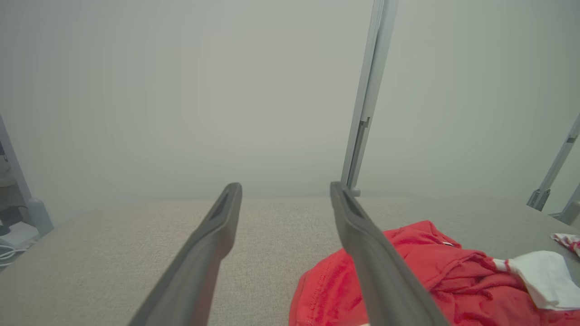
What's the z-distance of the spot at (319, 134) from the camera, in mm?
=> roughly 717 mm
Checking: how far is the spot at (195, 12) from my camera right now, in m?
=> roughly 0.525 m
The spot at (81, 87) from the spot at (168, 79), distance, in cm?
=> roughly 21.3 cm
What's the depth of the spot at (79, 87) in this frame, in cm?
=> roughly 53.3 cm
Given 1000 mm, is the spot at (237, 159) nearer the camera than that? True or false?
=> true
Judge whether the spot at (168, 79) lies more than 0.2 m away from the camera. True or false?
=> true
